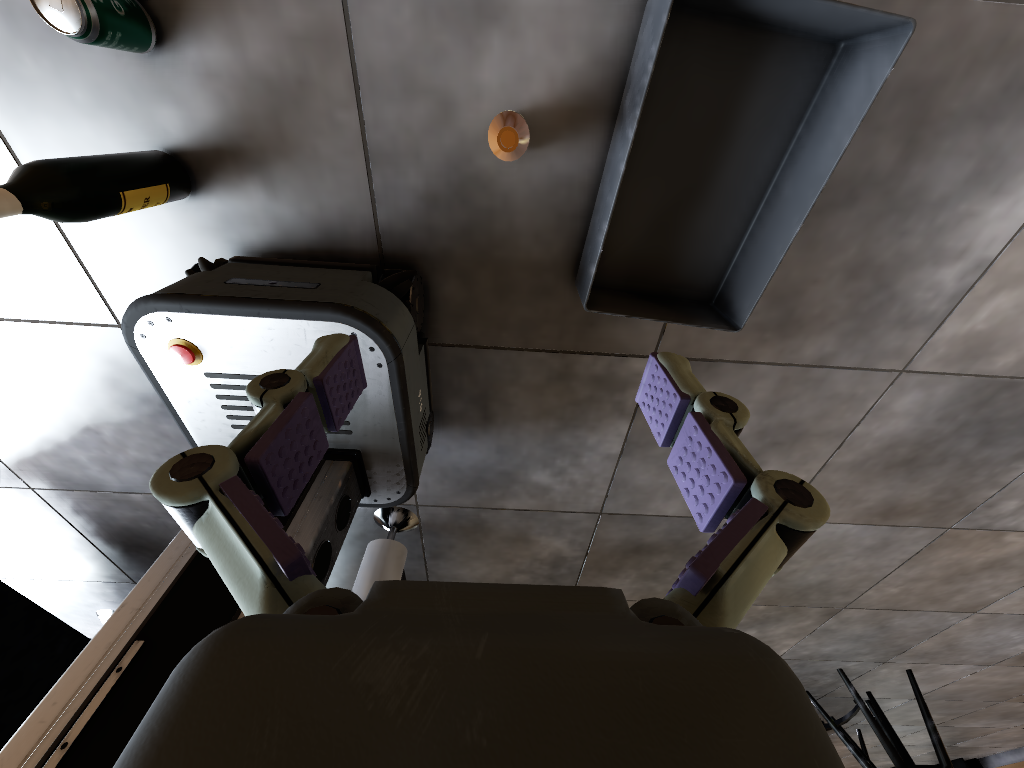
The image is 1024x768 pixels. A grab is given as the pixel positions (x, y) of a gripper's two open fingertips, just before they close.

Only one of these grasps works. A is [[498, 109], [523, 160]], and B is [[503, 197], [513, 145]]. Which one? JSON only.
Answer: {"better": "A", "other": "blocked"}

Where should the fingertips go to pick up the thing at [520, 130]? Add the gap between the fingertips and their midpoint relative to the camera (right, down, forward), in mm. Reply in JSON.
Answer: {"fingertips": [[485, 125], [531, 150]], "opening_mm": 66, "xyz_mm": [-4, -324, 480]}

